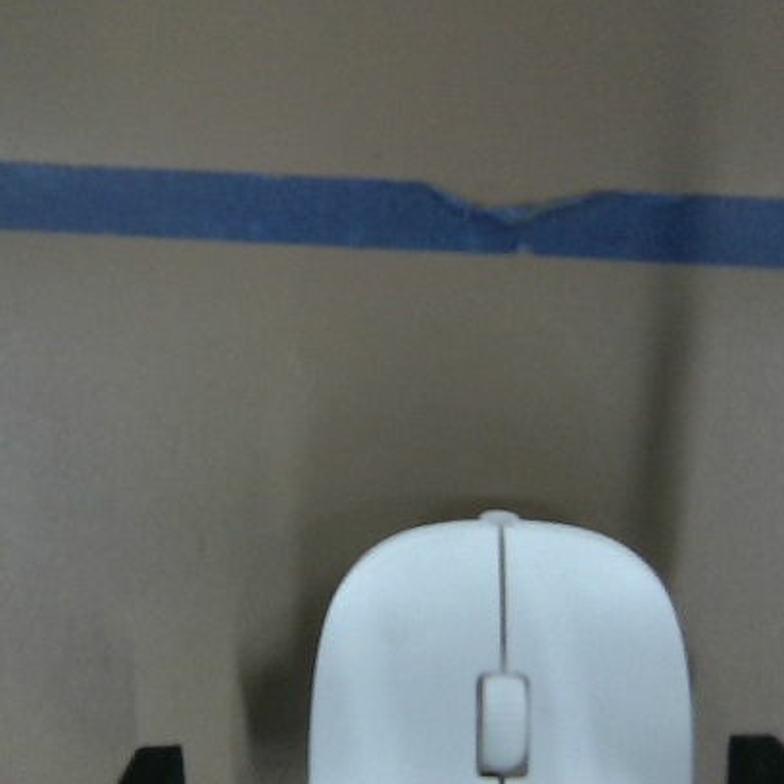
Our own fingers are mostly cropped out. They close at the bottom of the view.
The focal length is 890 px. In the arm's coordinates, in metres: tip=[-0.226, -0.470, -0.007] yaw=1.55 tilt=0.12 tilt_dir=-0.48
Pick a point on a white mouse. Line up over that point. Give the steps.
White mouse: pixel (502, 746)
Where the gripper would land: (452, 765)
Gap right in the picture ≈ 0.008 m
Gap up in the picture ≈ 0.018 m
Picture right, in the arm's axes = (cos(yaw), sin(yaw)) = (cos(1.55), sin(1.55)) = (0.021, 1.000)
Picture up, in the arm's axes = (-sin(yaw), cos(yaw)) = (-1.000, 0.021)
Move = gap right · picture right + gap up · picture up = 0.008 · (0.021, 1.000) + 0.018 · (-1.000, 0.021) = (-0.018, 0.008) m
Goal = tip + move = (-0.226, -0.470) + (-0.018, 0.008) = (-0.244, -0.462) m
Length of the move = √((-0.018)² + 0.008²) = 0.01970 m
Lined up to begin with (within 0.02 m)? 0.01970 < 0.02, so yes
